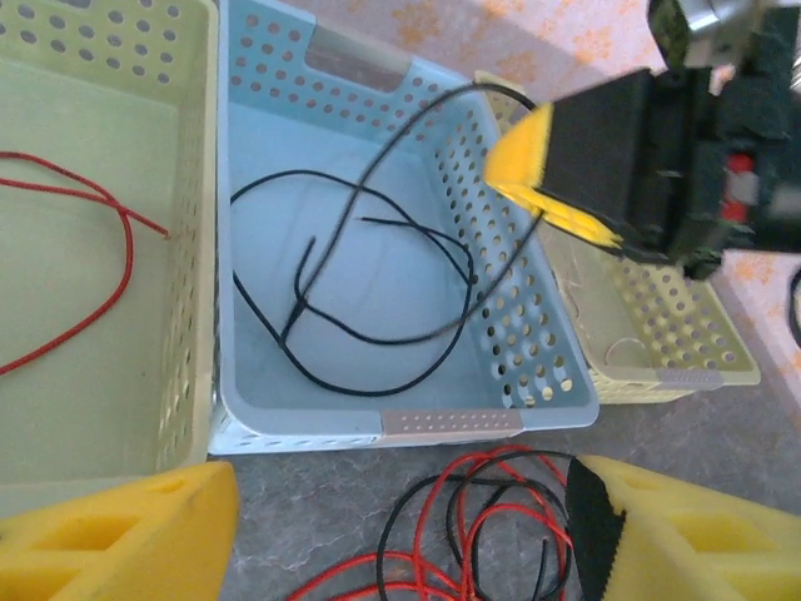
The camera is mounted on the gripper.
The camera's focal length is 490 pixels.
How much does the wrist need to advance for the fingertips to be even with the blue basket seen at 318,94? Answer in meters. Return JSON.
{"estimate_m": 0.348}
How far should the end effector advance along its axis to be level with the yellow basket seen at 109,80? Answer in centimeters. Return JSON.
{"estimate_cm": 28.0}
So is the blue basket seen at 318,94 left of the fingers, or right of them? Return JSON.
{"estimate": "left"}
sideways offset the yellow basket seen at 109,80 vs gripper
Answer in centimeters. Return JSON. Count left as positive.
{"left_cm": 19.3}
